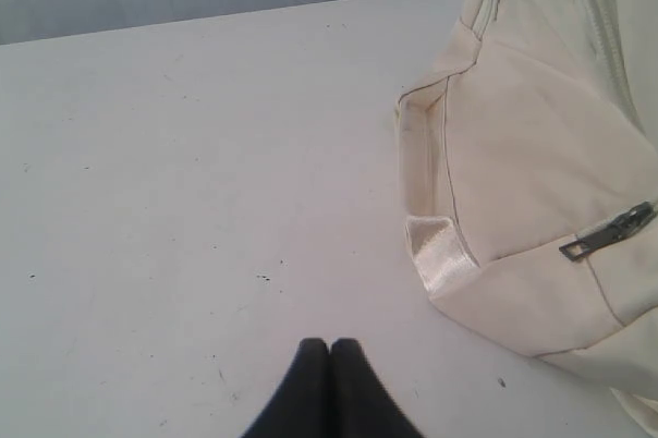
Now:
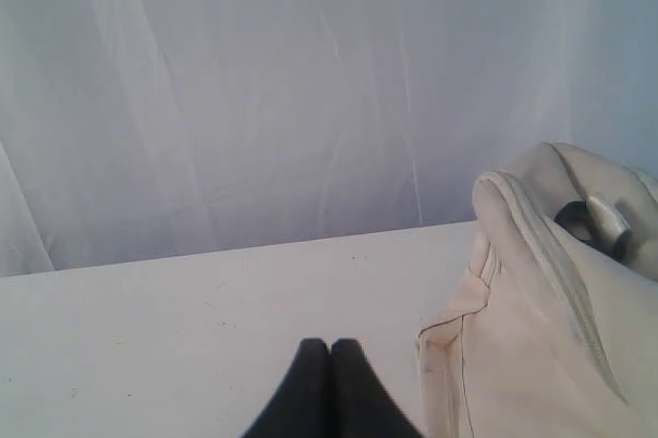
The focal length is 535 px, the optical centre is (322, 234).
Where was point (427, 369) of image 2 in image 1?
[406, 128]
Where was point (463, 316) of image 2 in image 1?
[449, 77]
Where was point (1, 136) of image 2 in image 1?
out of view
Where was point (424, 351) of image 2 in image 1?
[403, 113]
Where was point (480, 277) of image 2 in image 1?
[472, 28]
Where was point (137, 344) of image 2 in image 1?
[87, 115]
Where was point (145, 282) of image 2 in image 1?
[91, 53]
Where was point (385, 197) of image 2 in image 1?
out of view
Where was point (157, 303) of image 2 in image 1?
[106, 74]
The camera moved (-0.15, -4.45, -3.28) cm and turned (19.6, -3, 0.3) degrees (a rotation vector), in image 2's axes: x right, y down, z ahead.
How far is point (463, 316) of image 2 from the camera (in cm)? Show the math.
Match in image 1: (449, 77)
Lens distortion: small
With the camera's turn undone = (449, 77) rotated by (-19.6, 3, -0.3) degrees = (473, 263)
Parallax in y = 263 - 316 = -53 px
Pixels from centre = 263 - 234 = 29 px
Depth = (focal length · move down - pixels from centre · move ahead) / parallax = (535 · (-4.45) - 29 · (-3.28)) / (-53) = (-2380.75 - (-95.12)) / (-53) = -2285.63 / (-53) = 43.1 cm
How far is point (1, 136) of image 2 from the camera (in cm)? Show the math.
Match in image 1: out of view, so can't triangulate
Depth by eye ≈ 83.0 cm
